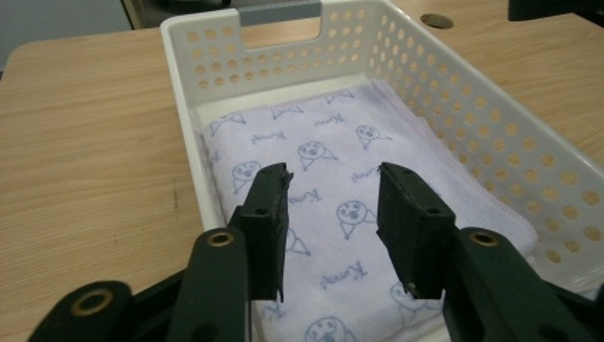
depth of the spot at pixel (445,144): 266 mm.
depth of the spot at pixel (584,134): 315 mm.
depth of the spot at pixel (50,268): 201 mm.
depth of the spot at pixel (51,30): 1062 mm.
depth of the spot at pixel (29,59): 348 mm.
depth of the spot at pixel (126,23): 1173 mm.
